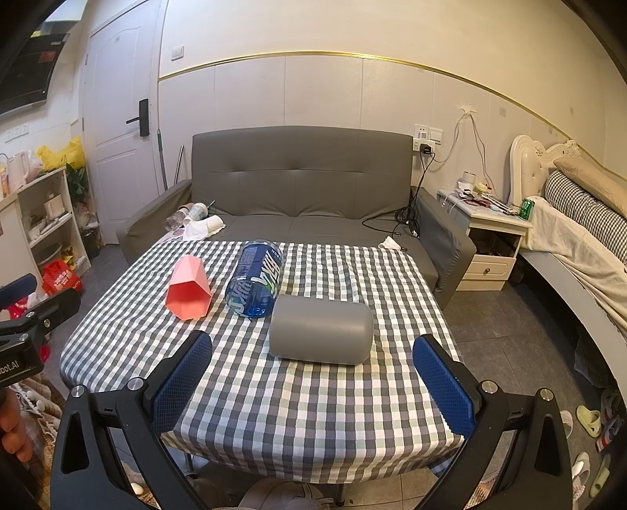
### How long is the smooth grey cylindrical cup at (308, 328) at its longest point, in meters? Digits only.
0.101

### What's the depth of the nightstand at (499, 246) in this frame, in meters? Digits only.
1.136

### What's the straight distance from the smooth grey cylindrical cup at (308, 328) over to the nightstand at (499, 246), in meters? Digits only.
1.456

